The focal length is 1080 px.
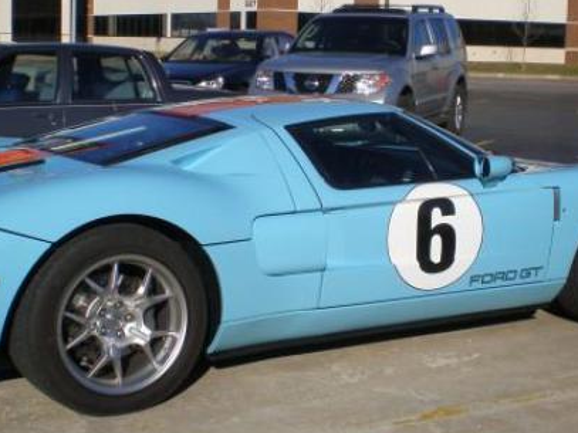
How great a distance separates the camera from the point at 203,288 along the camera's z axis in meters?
4.63

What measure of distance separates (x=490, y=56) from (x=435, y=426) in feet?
190

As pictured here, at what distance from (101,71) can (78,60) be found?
0.74 feet

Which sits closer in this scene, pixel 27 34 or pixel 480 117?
pixel 480 117

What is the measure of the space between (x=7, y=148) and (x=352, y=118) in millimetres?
1734

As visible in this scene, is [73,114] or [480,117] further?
[480,117]

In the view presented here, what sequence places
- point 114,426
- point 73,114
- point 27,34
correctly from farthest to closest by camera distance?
1. point 27,34
2. point 73,114
3. point 114,426

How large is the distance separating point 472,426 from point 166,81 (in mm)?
5992

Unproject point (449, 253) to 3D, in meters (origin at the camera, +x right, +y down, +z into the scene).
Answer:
(0.77, 0.18, 5.24)

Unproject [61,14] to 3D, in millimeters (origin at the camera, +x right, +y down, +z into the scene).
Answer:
(-15213, -13501, 72173)

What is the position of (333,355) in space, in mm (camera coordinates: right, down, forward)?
(219, 692, 5411)

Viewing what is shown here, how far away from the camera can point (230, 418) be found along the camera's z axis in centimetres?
452

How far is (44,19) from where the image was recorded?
235 feet

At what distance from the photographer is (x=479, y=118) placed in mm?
21302

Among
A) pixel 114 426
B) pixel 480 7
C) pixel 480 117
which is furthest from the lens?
pixel 480 7

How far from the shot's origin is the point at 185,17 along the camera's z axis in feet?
202

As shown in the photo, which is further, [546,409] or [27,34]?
[27,34]

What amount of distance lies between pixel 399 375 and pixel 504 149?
35.6 feet

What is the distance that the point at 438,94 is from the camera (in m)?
14.4

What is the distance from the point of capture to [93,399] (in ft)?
14.5

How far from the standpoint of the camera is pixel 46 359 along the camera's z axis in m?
4.28

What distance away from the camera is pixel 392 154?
5.43 m

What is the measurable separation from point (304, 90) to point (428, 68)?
1.94 meters
